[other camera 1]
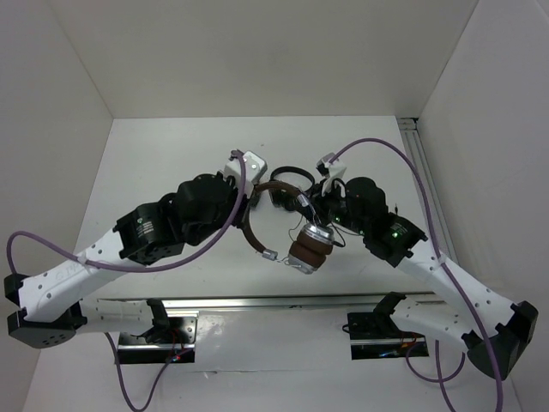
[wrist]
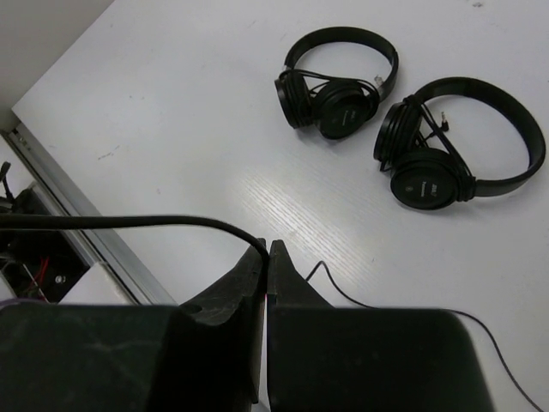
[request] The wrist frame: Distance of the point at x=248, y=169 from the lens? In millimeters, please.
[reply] 449
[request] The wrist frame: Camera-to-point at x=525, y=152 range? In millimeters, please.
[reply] 365
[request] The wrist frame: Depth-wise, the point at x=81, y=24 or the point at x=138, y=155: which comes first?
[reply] point at x=138, y=155
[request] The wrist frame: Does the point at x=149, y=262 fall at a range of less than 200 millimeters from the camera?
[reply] no
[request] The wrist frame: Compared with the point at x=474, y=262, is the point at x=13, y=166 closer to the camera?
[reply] no
